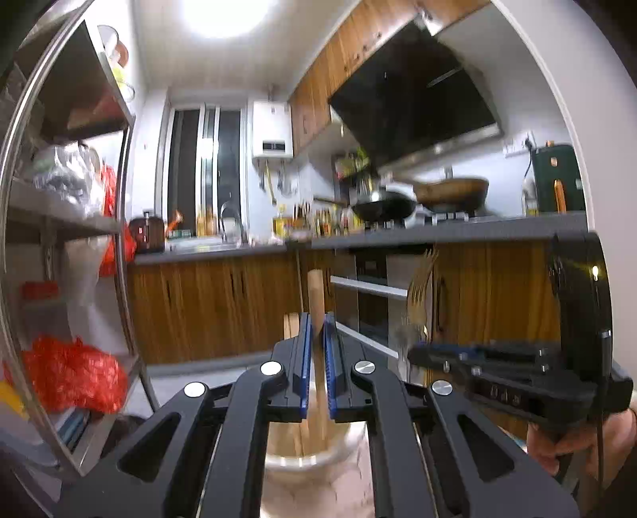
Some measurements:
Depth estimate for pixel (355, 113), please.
126.0 centimeters
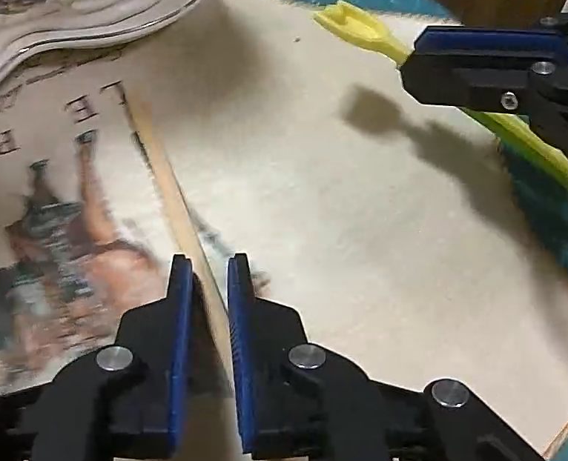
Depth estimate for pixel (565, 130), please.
9.2 centimeters
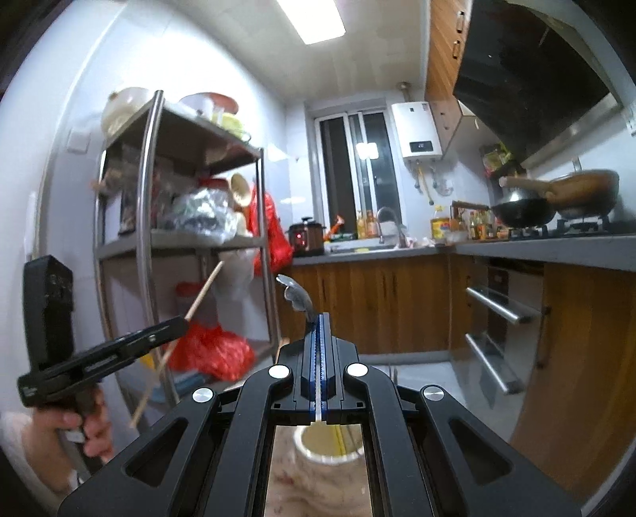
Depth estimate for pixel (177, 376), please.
53.6 centimeters
